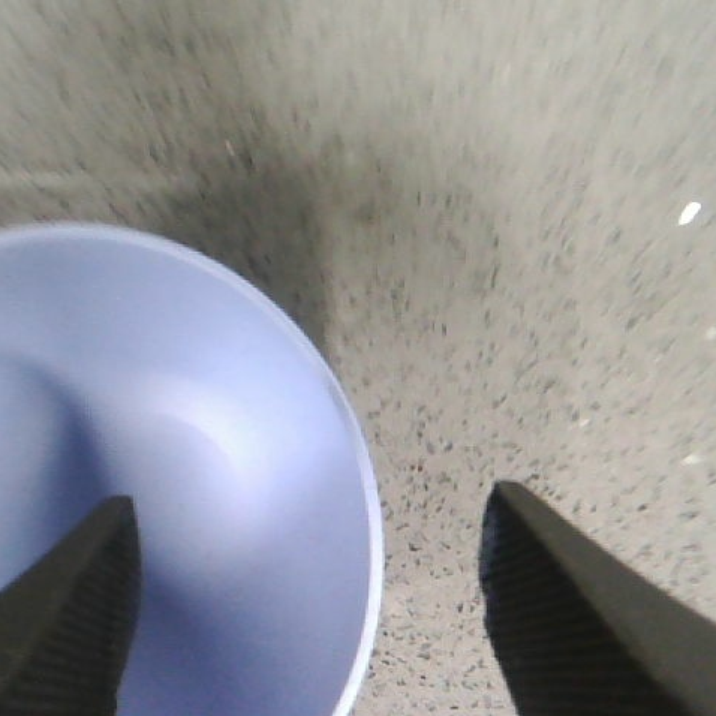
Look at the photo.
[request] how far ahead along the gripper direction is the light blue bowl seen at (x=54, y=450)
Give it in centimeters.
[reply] 11.1
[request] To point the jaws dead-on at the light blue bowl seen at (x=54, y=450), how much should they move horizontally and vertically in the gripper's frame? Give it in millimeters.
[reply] left 82, down 44
